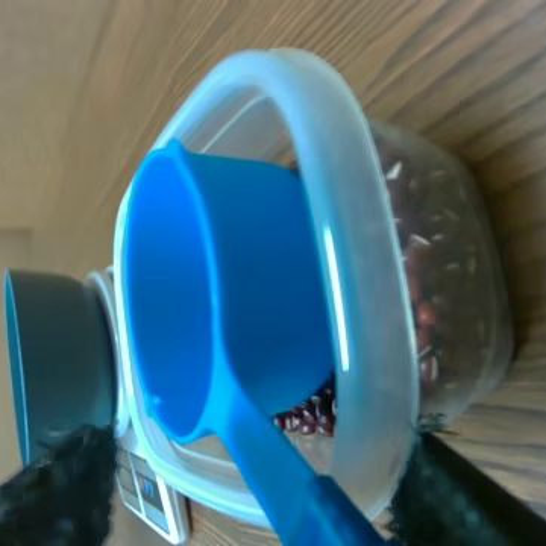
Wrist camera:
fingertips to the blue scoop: 3 cm.
